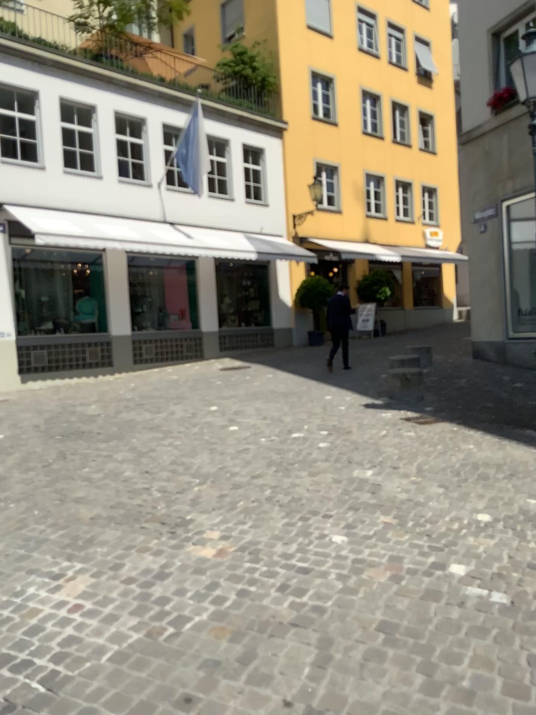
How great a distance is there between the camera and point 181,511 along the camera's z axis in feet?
13.5

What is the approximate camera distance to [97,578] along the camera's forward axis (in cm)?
316

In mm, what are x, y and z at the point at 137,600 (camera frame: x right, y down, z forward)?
(-659, 1220, 2918)

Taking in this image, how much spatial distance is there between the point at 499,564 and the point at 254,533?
4.70ft

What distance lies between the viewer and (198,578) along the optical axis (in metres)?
3.13

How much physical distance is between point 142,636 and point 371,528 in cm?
159

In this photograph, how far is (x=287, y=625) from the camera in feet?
8.63

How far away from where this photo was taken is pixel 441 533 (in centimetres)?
350

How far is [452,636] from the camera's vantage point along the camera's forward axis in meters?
2.50

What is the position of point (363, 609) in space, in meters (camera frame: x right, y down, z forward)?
(0.44, 1.18, 2.74)

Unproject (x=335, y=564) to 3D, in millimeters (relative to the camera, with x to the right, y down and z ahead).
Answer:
(359, 1136, 3188)

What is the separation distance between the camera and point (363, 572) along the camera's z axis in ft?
10.1

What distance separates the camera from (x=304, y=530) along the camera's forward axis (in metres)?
3.65

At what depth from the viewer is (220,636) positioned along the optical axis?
8.44ft
